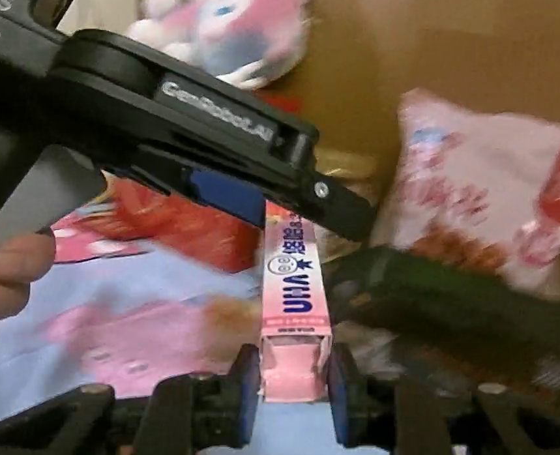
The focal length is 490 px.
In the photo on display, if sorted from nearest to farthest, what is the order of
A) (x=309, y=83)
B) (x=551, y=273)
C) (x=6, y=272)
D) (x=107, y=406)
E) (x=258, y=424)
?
(x=107, y=406), (x=6, y=272), (x=258, y=424), (x=551, y=273), (x=309, y=83)

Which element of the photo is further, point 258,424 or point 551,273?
point 551,273

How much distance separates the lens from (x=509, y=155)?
0.42 metres

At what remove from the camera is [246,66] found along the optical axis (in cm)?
49.0

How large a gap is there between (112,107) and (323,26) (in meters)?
0.47

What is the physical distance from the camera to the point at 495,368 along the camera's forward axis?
273mm

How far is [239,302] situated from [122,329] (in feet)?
0.31

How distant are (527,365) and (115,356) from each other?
27.7 centimetres

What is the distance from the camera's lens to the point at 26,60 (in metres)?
0.14

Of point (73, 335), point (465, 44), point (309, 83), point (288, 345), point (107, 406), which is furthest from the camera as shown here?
point (309, 83)

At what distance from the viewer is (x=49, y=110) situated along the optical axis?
0.500 ft

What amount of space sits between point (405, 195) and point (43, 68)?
0.38 m

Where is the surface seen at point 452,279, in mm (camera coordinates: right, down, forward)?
(150, 45, 404)

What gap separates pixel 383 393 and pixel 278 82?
1.788ft

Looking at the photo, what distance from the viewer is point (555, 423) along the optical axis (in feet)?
0.23

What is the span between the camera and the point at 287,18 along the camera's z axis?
510 millimetres

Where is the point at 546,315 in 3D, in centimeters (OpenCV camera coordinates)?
(22.0, 7.2, 35.5)

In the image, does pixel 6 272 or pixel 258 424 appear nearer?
pixel 6 272

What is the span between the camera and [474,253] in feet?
1.33

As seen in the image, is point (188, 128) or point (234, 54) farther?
point (234, 54)

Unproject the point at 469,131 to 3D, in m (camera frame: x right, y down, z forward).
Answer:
(0.182, -0.094, 0.439)

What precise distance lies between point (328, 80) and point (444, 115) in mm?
159

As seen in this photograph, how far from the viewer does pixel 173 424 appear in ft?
0.25
